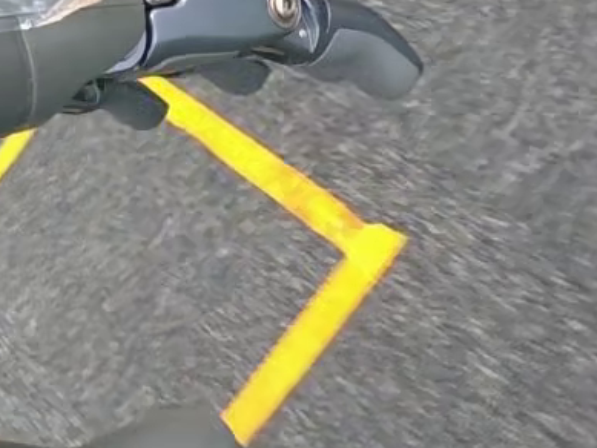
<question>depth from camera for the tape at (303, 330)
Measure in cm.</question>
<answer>Approx. 57.5 centimetres.</answer>
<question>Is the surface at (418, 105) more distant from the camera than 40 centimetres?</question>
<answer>Yes.</answer>
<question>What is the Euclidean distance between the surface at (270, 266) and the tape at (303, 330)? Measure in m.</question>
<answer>Approx. 0.067 metres.</answer>
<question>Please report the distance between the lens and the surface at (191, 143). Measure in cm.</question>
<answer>Approx. 66.8 centimetres.</answer>
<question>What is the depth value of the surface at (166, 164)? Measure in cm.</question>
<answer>Approx. 67.1 centimetres.</answer>
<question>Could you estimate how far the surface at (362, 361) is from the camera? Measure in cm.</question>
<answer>Approx. 55.1 centimetres.</answer>
